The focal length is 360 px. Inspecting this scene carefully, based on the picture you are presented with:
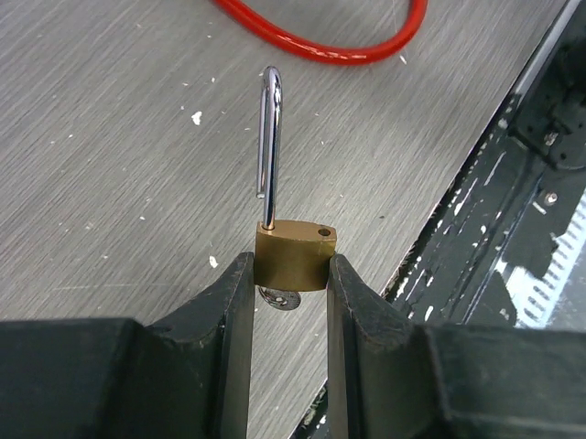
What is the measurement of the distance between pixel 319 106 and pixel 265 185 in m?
0.172

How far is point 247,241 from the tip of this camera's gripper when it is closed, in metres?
0.113

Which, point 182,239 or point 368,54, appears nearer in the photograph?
point 182,239

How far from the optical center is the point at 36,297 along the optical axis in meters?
0.224

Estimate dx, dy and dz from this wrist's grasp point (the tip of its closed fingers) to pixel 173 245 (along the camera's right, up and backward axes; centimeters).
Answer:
(-8.0, 0.0, -9.8)

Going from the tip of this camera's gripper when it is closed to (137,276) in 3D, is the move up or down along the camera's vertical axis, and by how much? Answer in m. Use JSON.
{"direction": "down", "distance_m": 0.020}

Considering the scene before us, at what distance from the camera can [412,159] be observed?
29.8cm

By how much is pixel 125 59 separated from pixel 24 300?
17.7 cm

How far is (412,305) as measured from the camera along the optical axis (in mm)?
279

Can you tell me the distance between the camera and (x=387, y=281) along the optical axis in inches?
10.94

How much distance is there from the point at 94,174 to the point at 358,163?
7.60 inches

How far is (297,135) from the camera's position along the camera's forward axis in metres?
0.279

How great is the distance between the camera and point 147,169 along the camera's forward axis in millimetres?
251

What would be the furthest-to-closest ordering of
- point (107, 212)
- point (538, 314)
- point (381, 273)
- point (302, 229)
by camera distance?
point (538, 314)
point (381, 273)
point (107, 212)
point (302, 229)

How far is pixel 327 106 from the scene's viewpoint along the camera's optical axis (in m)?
0.288

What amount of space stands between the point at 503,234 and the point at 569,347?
1.025 ft

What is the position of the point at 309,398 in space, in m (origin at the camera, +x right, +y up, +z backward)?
(0.012, -0.125, -0.252)

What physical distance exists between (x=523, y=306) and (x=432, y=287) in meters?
0.085

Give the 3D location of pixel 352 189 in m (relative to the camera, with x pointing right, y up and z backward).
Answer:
(0.046, 0.025, -0.282)

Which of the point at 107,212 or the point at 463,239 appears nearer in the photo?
the point at 107,212

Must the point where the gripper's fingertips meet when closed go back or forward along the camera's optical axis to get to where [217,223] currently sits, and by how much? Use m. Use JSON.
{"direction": "forward", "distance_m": 0.106}

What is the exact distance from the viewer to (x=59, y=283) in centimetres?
22.8

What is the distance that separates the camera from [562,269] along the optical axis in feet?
1.025

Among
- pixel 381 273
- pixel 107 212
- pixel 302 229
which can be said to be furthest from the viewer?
pixel 381 273

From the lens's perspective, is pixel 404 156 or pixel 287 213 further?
pixel 404 156

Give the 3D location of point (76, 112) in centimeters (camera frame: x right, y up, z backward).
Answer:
(-15.0, 7.5, -24.6)

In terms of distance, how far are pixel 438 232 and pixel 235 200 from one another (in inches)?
6.51
